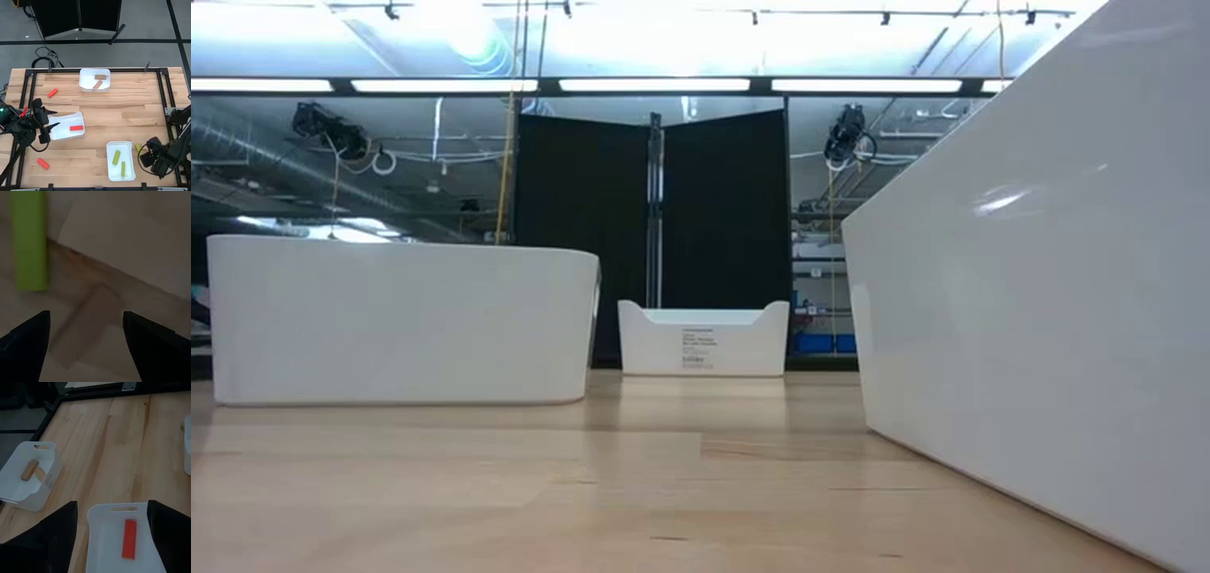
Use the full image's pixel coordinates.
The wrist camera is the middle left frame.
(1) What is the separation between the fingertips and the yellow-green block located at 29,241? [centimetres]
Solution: ~6.9 cm
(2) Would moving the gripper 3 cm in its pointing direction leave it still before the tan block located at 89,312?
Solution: yep
